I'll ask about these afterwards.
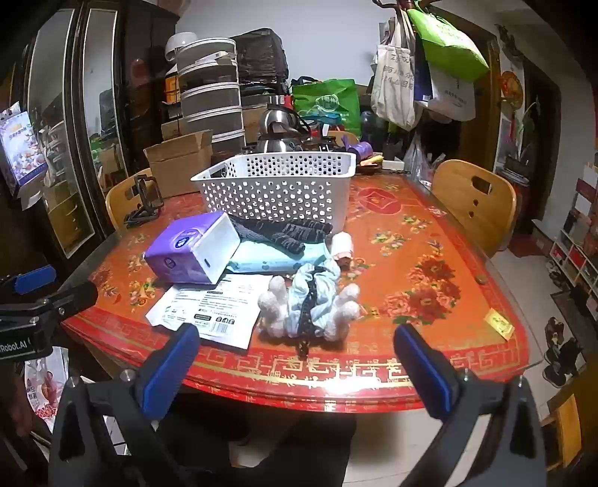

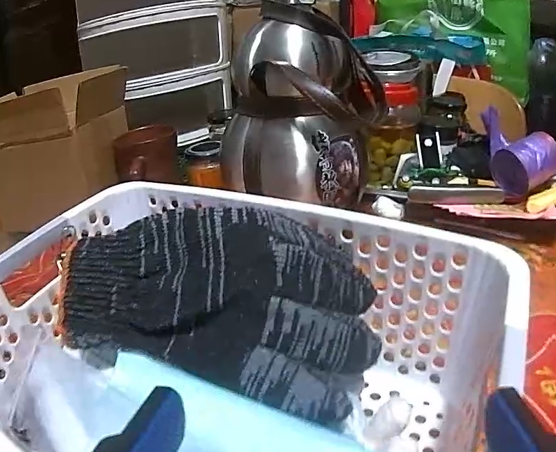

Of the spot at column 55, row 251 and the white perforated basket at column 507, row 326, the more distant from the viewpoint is the spot at column 55, row 251.
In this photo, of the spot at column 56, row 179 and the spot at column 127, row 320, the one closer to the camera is the spot at column 127, row 320.
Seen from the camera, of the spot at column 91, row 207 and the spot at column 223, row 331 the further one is the spot at column 91, row 207.
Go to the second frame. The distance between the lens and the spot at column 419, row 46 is 895 millimeters.
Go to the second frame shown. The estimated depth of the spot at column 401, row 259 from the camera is 248 millimeters.
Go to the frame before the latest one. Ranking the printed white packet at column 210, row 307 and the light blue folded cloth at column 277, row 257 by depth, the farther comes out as the light blue folded cloth.
